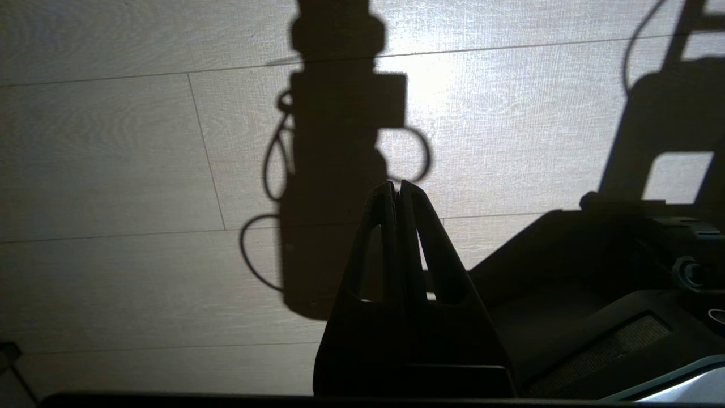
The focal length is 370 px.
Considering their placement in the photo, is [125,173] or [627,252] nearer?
[627,252]

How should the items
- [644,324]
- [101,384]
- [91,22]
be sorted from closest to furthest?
[644,324] < [91,22] < [101,384]

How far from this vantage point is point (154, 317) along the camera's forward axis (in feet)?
1.83

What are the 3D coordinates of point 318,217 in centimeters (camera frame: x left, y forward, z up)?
(5.9, 47.9, -1.1)

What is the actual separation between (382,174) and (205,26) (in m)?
0.26

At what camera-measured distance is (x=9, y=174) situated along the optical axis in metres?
0.47

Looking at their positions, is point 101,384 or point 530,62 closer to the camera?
point 530,62

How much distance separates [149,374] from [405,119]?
23.04 inches

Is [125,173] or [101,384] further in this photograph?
[101,384]

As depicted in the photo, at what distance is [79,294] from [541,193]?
671 millimetres

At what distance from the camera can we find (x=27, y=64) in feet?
1.36

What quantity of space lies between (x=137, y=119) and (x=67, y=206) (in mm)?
170

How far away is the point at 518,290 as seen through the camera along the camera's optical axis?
1.688 ft

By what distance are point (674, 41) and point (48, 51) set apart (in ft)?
2.24

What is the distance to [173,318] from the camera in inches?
21.90

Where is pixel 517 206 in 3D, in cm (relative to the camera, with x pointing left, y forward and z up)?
(-19.6, 46.7, 0.3)

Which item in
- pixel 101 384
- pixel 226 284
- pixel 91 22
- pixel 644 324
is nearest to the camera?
pixel 644 324

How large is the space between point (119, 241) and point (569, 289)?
61.8cm

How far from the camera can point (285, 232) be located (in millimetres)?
488

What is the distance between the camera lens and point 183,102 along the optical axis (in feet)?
1.40

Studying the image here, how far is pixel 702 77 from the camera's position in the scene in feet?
1.32

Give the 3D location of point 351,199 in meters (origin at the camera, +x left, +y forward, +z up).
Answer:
(0.015, 0.468, 0.012)

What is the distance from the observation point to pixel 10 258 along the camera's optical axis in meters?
0.52
